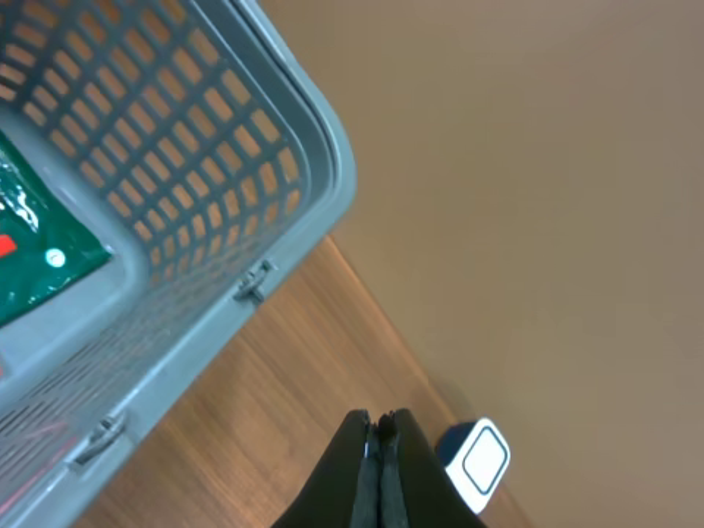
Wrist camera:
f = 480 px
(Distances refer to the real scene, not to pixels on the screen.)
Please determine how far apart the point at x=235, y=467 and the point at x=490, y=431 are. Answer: 15.1 inches
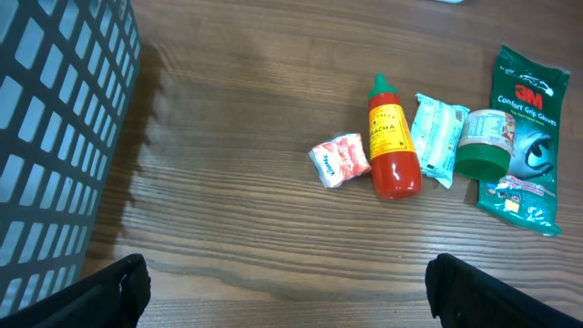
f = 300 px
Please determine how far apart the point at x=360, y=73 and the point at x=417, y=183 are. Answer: 7.6 inches
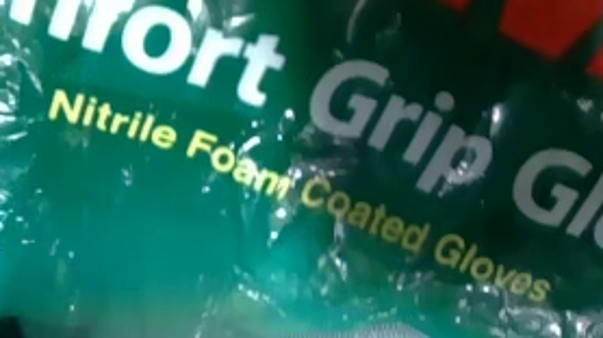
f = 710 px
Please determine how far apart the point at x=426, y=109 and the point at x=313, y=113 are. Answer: 0.5 inches
